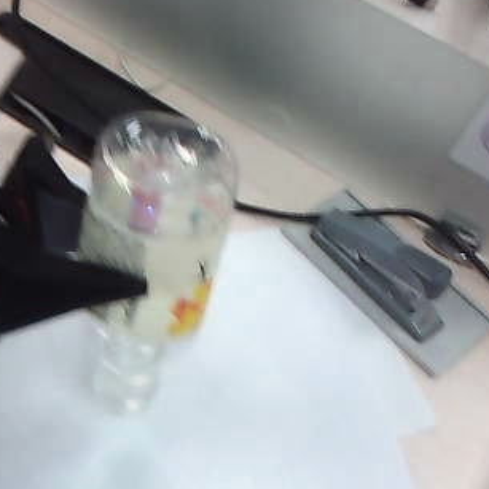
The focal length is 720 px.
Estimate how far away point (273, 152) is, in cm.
69.9
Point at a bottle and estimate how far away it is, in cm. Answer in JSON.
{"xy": [147, 246], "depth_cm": 34.0}
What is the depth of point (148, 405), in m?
0.530
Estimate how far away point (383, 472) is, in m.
0.537
